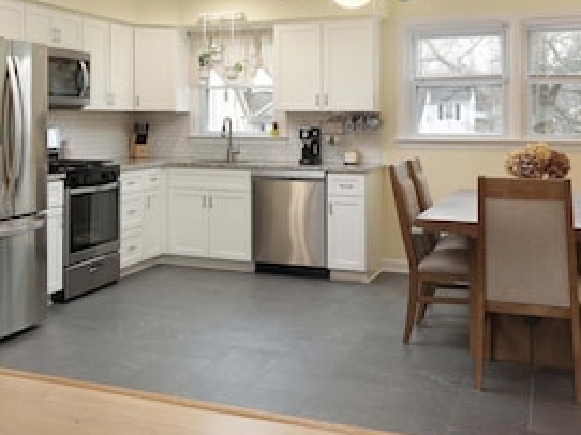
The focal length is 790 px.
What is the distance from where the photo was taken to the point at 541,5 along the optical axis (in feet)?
20.6

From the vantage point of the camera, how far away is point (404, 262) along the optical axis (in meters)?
6.74

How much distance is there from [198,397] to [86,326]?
1.40 meters

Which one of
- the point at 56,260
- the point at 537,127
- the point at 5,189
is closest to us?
the point at 5,189

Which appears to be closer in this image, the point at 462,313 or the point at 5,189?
the point at 5,189

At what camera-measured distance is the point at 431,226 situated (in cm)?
410

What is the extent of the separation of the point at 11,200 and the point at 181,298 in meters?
1.63

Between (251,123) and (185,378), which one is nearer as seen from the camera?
(185,378)

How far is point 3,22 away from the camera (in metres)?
4.87

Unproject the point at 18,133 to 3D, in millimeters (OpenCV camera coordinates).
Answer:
(-1548, -468, 4297)

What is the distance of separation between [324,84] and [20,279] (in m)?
3.17

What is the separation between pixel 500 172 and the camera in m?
6.48

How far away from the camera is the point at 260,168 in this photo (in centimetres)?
647

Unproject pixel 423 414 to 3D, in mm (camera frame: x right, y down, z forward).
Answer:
(539, 820, 3592)

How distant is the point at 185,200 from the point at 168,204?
174 mm

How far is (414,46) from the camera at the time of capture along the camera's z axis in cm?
662

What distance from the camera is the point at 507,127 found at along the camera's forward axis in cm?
647

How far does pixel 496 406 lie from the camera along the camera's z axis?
12.3ft

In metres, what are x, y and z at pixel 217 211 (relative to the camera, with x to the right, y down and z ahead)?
(-0.61, -0.06, 6.58)

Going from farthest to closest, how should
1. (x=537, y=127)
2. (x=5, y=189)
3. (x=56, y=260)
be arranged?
(x=537, y=127)
(x=56, y=260)
(x=5, y=189)

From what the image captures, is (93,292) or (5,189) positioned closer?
(5,189)

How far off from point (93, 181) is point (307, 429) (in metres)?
2.87

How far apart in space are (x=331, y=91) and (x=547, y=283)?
3.11 meters
